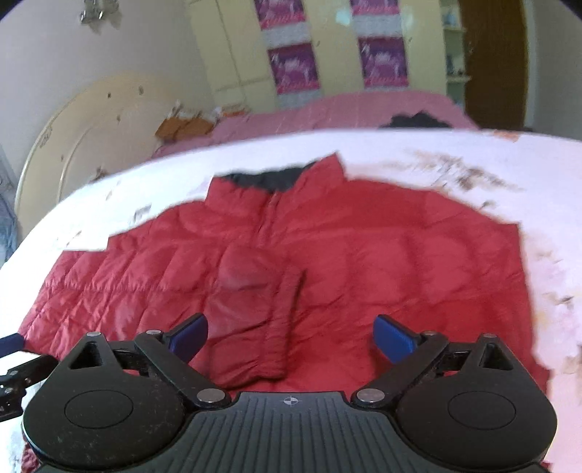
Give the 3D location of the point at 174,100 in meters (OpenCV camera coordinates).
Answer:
(-0.835, -1.054, 1.571)

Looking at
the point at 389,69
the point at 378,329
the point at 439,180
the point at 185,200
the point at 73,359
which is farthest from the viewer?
the point at 389,69

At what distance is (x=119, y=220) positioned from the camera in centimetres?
40.1

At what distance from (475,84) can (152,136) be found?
9.520 feet

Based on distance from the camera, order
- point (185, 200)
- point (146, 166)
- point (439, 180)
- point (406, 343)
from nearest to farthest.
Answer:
point (406, 343) → point (439, 180) → point (185, 200) → point (146, 166)

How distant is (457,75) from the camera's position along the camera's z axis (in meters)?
1.831

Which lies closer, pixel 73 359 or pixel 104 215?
pixel 73 359

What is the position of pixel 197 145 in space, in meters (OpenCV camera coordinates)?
(-0.552, -0.611, 1.421)

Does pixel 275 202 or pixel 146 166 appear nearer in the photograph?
pixel 275 202

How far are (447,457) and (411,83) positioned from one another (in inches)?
95.97

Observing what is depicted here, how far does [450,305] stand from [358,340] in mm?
79

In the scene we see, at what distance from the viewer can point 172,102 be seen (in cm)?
154.6

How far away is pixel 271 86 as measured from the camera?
199.7 cm

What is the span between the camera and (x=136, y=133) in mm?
1286

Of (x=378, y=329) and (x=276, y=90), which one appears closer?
(x=378, y=329)

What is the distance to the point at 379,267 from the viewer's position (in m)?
0.226

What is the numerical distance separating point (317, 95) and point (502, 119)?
2056 millimetres

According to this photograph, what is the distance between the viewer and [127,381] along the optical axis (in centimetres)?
5.5

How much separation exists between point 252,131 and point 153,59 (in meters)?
0.920

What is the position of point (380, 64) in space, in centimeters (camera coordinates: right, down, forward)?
(69.4, -149.3, 173.4)

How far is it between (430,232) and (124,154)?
1527mm

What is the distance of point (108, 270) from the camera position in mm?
271

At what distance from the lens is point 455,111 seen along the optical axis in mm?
1145
